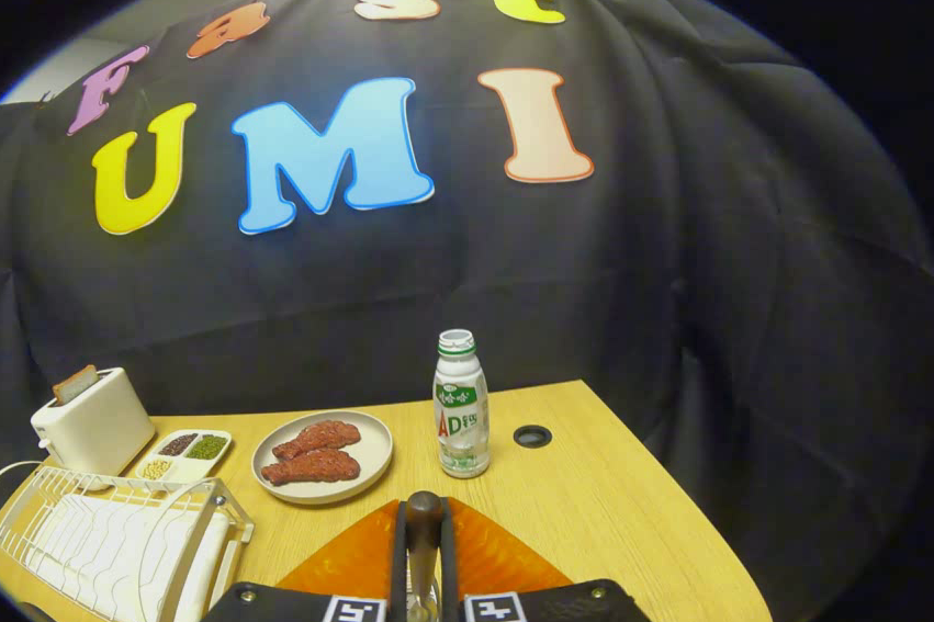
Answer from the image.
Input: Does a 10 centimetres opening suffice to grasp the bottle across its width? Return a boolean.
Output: true
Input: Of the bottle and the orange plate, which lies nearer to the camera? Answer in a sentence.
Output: Between the bottle and the orange plate, the one more in the foreground is the orange plate.
